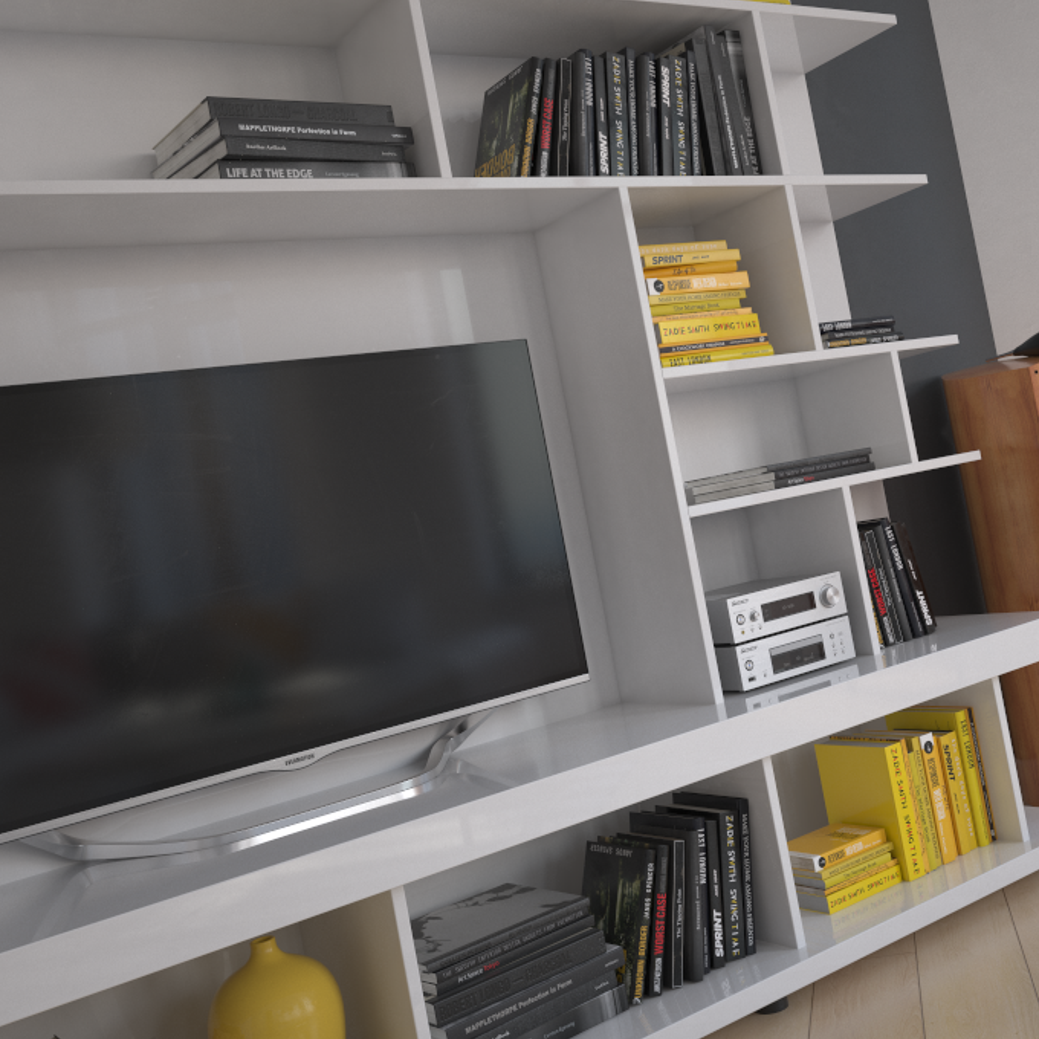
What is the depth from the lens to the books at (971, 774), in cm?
279.1
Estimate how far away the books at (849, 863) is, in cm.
256.1
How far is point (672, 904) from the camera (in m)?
2.262
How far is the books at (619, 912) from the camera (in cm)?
227.1
